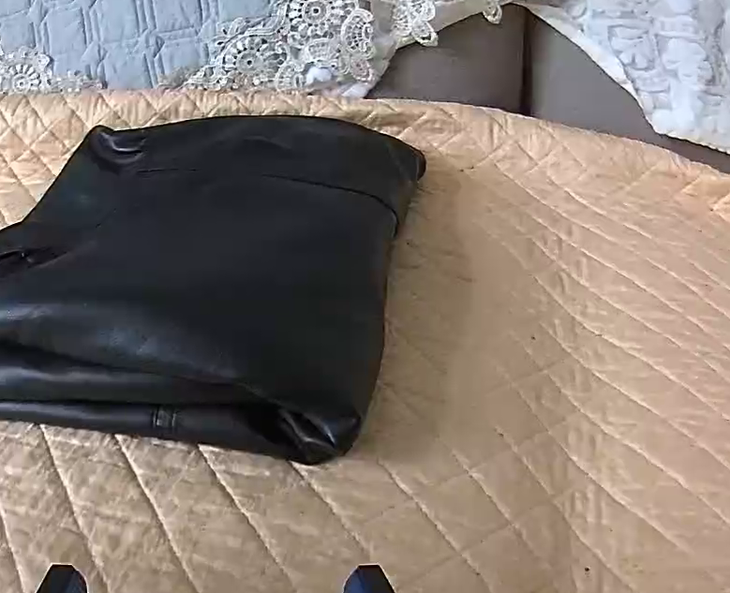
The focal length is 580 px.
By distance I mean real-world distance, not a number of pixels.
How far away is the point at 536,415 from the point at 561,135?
0.957ft

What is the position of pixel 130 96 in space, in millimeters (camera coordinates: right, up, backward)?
(-194, 189, -469)

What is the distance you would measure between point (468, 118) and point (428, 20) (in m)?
0.088

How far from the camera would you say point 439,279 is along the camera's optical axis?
34.8 centimetres

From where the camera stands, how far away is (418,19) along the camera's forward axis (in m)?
0.441

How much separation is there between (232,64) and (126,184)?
0.214 metres

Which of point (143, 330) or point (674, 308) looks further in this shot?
point (674, 308)

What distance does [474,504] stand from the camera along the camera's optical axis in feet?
0.726

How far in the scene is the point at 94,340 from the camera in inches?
8.65

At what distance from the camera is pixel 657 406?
0.280 metres

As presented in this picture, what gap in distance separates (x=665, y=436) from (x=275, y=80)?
15.70 inches

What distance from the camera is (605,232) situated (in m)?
0.412

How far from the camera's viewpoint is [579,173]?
1.510 ft

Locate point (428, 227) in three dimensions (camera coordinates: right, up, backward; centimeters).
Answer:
(4.4, 4.8, -39.2)

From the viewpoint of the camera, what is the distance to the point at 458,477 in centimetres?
23.2

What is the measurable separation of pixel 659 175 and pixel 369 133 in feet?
0.863

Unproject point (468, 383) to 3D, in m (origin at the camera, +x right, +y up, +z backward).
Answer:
(0.051, -0.040, -0.280)

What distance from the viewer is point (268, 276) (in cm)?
24.7

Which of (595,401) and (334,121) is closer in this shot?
(595,401)

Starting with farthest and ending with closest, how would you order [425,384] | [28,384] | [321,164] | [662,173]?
[662,173]
[321,164]
[425,384]
[28,384]

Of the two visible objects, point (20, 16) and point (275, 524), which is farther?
point (20, 16)

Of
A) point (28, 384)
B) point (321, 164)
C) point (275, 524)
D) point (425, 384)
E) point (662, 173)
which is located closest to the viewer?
point (275, 524)
